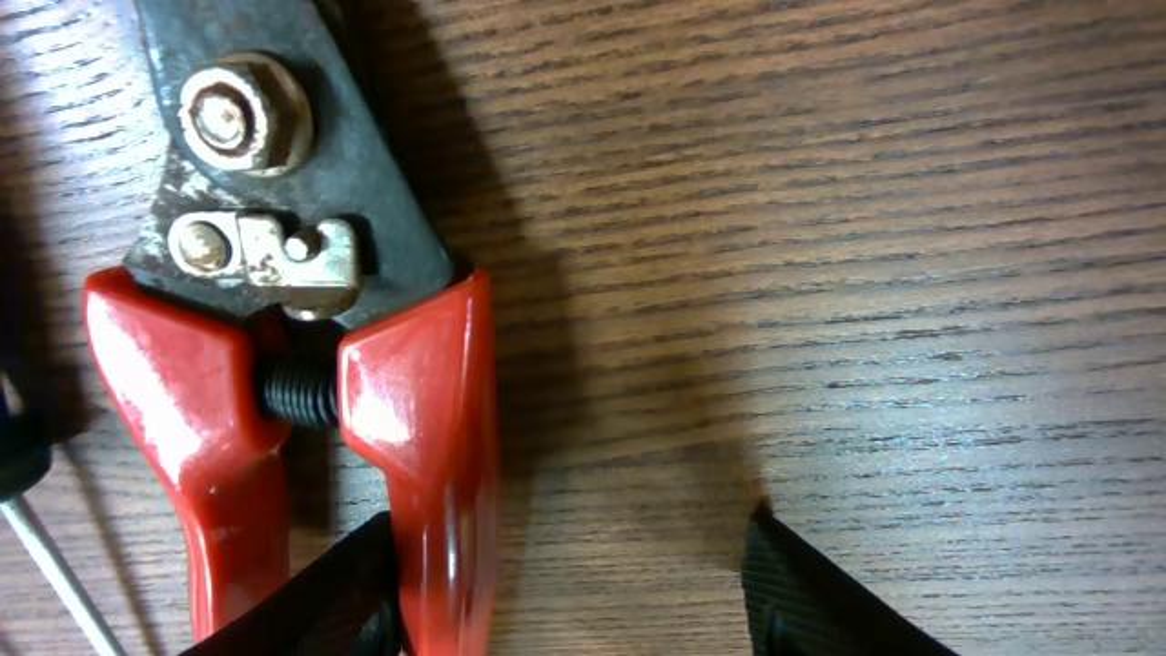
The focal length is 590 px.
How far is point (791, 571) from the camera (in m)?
0.075
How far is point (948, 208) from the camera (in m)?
0.075
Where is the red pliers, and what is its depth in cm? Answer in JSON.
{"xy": [281, 166], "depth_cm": 6.4}
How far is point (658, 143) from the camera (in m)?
0.073
